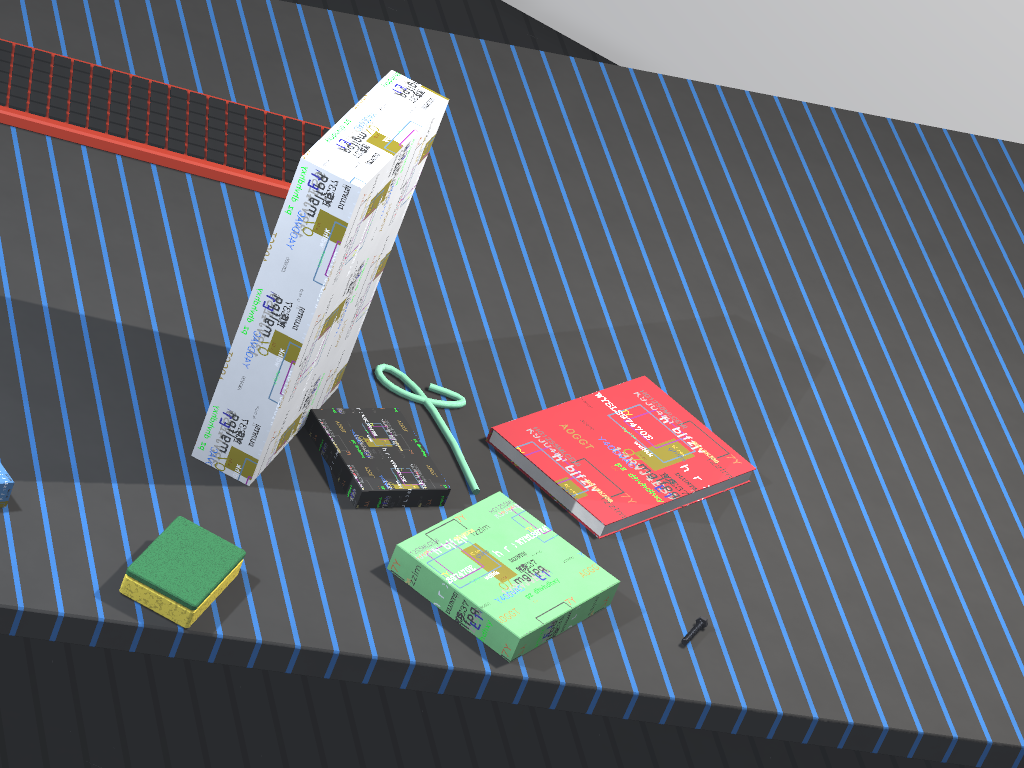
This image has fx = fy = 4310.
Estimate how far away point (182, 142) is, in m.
4.013
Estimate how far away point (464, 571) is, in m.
3.592
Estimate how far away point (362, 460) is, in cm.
368.6
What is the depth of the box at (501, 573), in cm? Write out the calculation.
Real size ≈ 14.3 cm
Opposite edges: (436, 524), (571, 626)
Size in pixels = √((571 − 436)² + (626 − 524)²) = 169 px
Distance = focal length × real size ÷ size in pixels = 4310 × 14.3 ÷ 169 = 364.7 cm
